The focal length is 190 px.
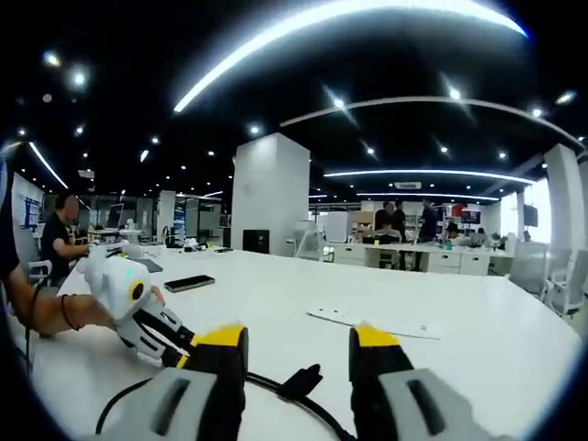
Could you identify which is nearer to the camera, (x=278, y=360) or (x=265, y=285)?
(x=278, y=360)

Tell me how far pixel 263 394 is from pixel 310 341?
0.471 feet

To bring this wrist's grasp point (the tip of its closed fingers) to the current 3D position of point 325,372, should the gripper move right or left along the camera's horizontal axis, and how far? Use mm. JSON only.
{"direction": "right", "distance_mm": 28}

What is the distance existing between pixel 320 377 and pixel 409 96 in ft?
9.155

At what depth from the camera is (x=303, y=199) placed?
3.484m

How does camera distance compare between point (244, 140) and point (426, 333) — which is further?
point (244, 140)

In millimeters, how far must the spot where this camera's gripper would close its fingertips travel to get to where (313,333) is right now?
234

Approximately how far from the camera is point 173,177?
4742 millimetres

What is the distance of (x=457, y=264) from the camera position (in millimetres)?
1506

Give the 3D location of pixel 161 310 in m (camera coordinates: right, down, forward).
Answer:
(-0.178, 0.100, 0.194)

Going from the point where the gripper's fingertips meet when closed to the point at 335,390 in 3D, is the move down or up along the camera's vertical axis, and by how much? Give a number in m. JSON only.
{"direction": "down", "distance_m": 0.133}

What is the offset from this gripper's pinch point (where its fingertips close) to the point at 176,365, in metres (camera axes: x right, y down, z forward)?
(-0.153, 0.100, 0.029)

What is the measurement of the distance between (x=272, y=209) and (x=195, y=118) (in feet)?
6.857

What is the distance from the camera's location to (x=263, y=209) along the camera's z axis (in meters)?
2.957

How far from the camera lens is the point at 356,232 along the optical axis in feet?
8.798

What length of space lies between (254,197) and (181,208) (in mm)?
3399

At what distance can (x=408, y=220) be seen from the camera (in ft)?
16.462

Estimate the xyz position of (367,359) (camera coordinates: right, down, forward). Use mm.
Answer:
(32, 57, 70)

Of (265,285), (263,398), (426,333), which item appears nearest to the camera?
(263,398)

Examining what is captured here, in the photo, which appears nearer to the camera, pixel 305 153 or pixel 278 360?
pixel 278 360

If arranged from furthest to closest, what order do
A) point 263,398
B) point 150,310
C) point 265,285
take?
point 265,285
point 150,310
point 263,398

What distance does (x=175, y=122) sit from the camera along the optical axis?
2.447 metres

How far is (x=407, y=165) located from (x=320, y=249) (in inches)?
136.52

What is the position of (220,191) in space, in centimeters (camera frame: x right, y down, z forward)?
(-210.2, -117.3, 495.8)

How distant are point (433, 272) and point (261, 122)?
3.281 metres

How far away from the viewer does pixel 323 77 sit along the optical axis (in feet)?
5.842

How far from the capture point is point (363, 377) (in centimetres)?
6.2
